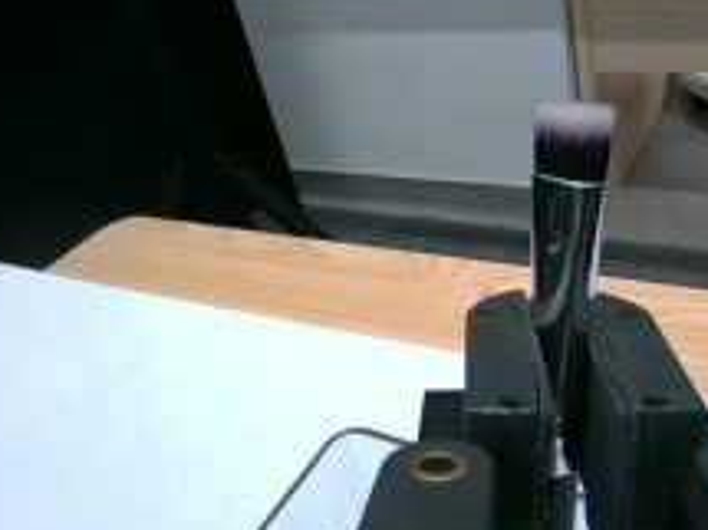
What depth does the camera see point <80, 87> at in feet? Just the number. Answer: 4.7
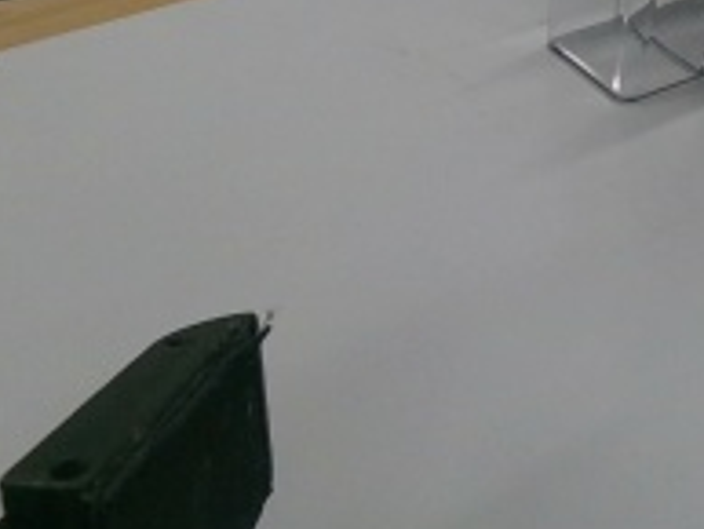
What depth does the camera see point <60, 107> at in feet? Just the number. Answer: 1.1
